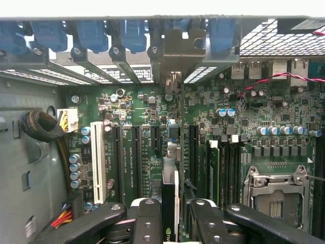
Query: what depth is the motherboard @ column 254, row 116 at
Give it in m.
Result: roughly 0.218m
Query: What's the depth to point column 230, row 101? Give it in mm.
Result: roughly 216mm
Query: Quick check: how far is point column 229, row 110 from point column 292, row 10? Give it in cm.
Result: roughly 15.1cm
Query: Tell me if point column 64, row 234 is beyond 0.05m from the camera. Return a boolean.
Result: true
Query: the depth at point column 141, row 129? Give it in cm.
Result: roughly 21.8cm
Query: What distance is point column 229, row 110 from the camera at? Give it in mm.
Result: roughly 211mm
